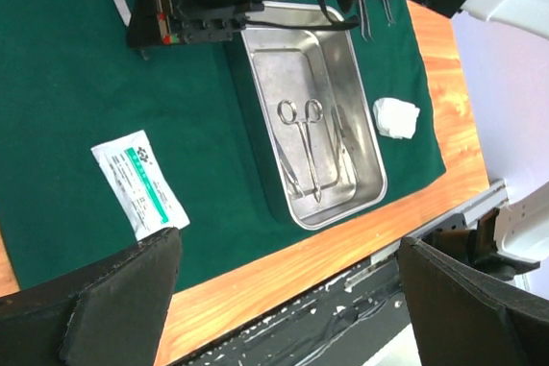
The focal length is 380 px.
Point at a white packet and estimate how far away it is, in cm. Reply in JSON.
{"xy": [140, 183], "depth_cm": 32.2}
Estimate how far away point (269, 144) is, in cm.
36.8
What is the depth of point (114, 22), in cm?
32.5
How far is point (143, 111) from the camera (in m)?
0.333
